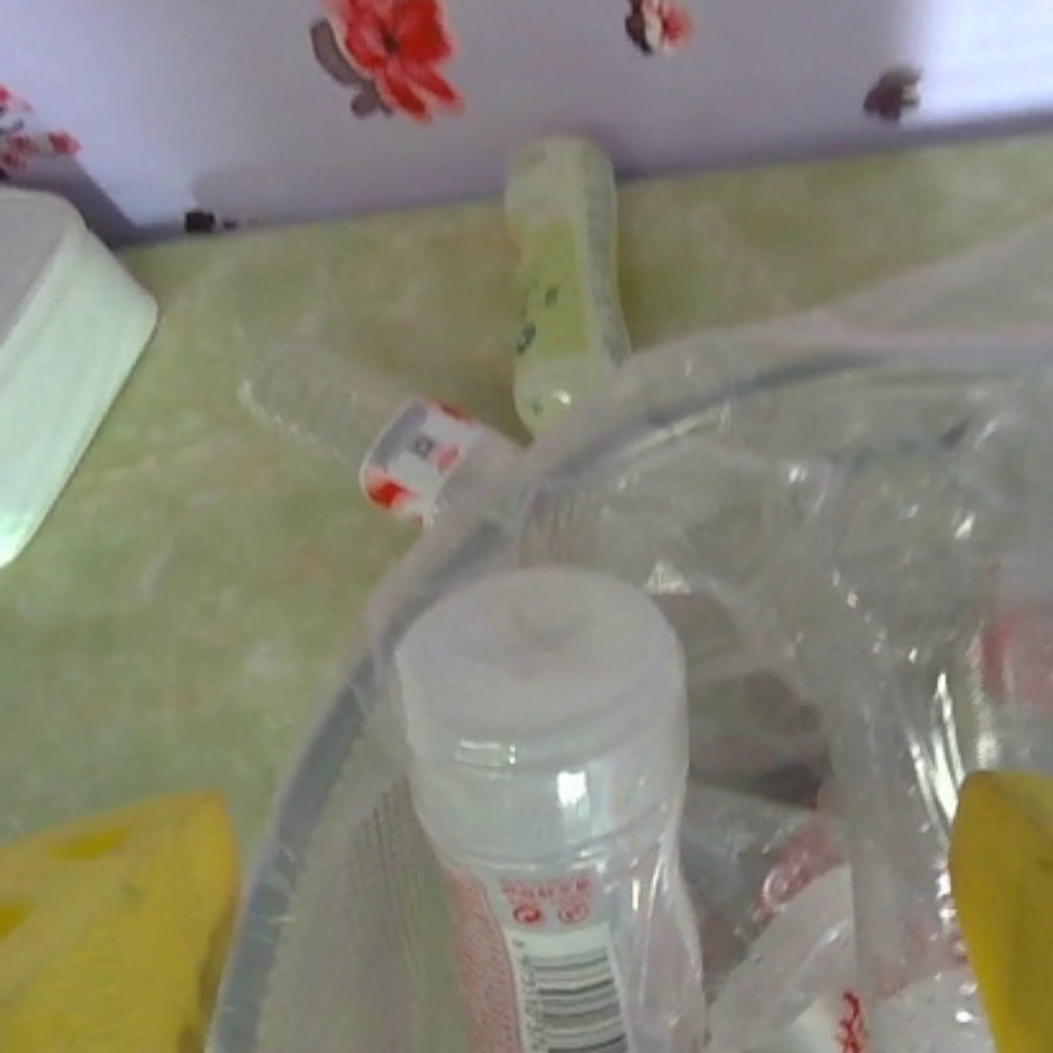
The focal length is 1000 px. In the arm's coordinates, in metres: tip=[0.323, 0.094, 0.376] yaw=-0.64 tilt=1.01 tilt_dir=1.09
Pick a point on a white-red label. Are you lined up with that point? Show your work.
White-red label: at (408, 465)
Spot straight below the gripper: (780, 965)
Gap right in the image ≈ -0.164 m
Gap up in the image ≈ 0.233 m
Image right, in the arm's axes = (cos(yaw), sin(yaw)) = (cos(-0.64), sin(-0.64)) = (0.802, -0.597)
Image up, in the arm's axes = (-sin(yaw), cos(yaw)) = (0.597, 0.802)
Move = gap right × image right + gap up × image up = -0.164 × (0.802, -0.597) + 0.233 × (0.597, 0.802) = (0.008, 0.285) m
Target = tip + move = (0.323, 0.094) + (0.008, 0.285) = (0.331, 0.379) m
Length of the move = √(0.008² + 0.285²) = 0.285 m
Lined up (within 0.02 m)? 0.285 ≥ 0.02, so no
